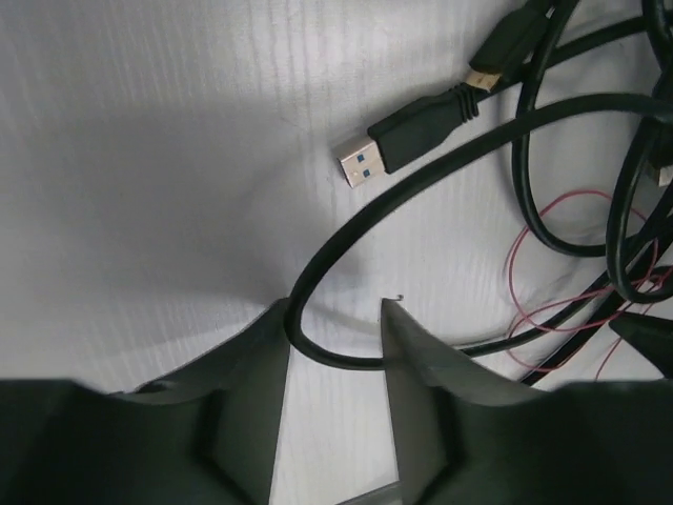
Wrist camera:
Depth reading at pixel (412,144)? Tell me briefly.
It's roughly 13.4 cm from the lens.
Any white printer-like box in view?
No.
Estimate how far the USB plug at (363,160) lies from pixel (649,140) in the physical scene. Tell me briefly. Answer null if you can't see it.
I'd say 9.4 cm.
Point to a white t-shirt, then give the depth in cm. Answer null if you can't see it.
null
